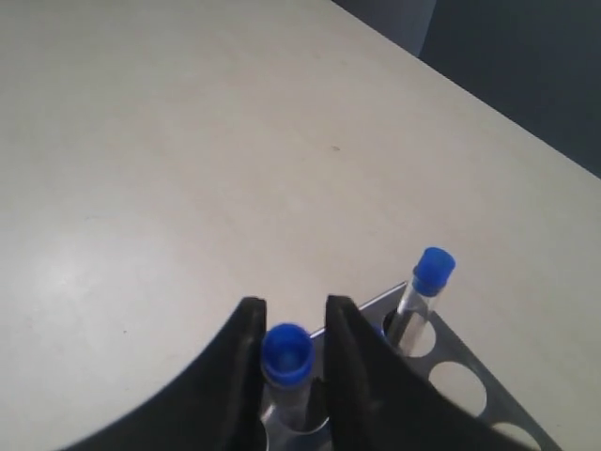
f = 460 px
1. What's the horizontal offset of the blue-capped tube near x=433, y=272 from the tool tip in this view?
right 0.049 metres
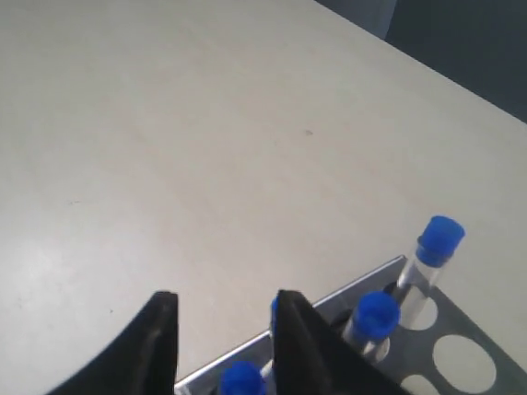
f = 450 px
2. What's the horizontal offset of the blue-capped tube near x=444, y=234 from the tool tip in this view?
right 0.073 metres
